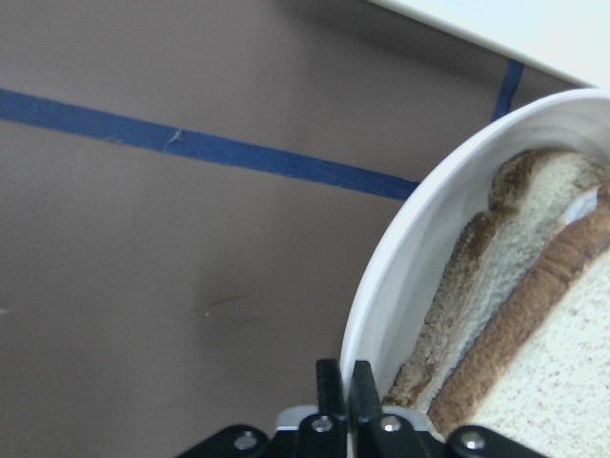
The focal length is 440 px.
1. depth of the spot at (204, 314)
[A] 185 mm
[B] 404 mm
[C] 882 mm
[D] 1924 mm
[A] 185 mm
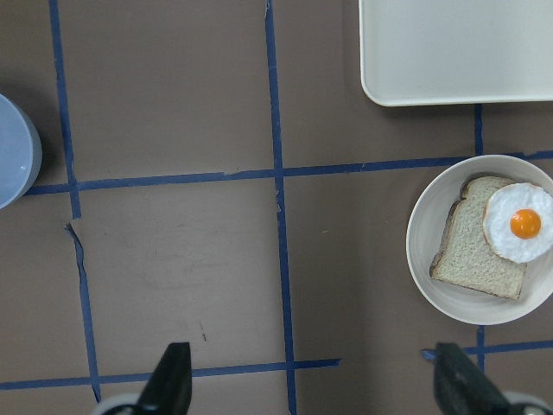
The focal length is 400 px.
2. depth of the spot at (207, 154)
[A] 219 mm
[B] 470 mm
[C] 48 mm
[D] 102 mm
[B] 470 mm
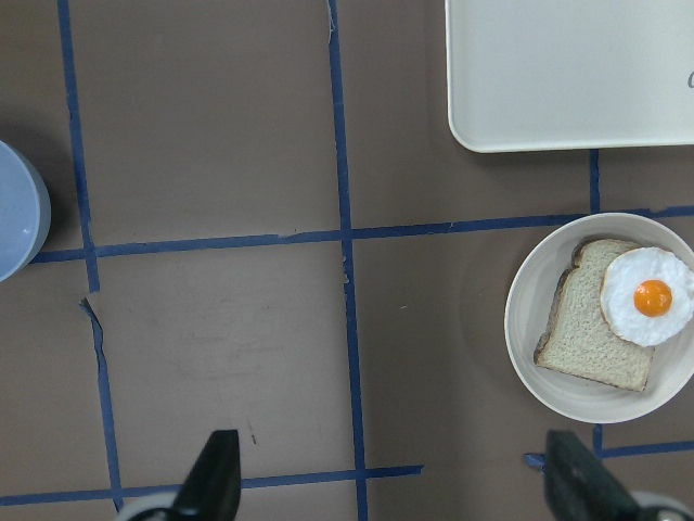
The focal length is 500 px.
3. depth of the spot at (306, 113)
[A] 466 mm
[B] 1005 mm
[A] 466 mm
